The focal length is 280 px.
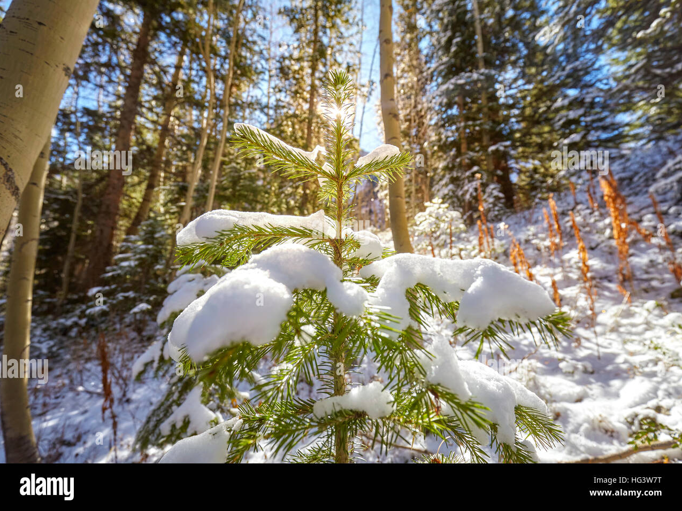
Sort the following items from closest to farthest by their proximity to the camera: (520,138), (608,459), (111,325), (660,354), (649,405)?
1. (608,459)
2. (649,405)
3. (660,354)
4. (111,325)
5. (520,138)

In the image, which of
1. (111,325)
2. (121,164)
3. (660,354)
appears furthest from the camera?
(121,164)

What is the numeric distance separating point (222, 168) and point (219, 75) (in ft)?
7.39

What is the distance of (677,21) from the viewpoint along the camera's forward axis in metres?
5.60

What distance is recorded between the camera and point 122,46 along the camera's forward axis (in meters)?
7.20

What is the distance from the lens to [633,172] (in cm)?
649

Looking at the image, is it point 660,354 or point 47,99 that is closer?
point 47,99

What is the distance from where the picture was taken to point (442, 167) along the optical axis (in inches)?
337

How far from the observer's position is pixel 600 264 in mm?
4547

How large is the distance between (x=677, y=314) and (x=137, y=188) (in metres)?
15.1

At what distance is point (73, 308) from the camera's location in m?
6.47

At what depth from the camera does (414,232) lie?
561 centimetres

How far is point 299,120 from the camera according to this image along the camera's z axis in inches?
321

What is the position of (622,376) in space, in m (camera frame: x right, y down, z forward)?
(2.82, 1.21, 2.76)

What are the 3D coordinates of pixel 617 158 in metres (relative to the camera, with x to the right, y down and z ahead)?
(6.98, -2.45, 6.95)

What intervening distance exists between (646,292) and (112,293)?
962 cm

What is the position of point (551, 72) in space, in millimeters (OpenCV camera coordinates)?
(6143, -5343, 8026)

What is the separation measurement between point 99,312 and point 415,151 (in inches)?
335

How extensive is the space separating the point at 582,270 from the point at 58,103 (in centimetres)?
493

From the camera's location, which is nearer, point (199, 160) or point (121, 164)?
point (199, 160)

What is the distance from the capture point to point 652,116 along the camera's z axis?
630 cm

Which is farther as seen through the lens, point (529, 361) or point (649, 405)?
point (529, 361)

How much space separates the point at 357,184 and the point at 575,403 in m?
3.04
